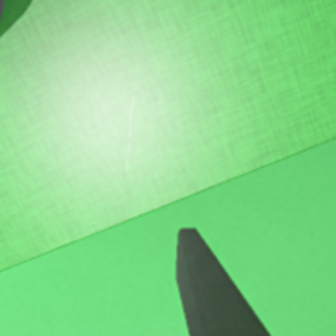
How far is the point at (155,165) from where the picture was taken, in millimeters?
roughly 288 millimeters
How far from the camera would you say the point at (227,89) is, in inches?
roughly 10.9 inches
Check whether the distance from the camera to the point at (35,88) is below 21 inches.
yes
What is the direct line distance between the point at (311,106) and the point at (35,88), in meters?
roughly 0.135 meters
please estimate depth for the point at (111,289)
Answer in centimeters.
roughly 137.3 centimeters
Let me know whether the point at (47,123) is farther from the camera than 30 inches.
no
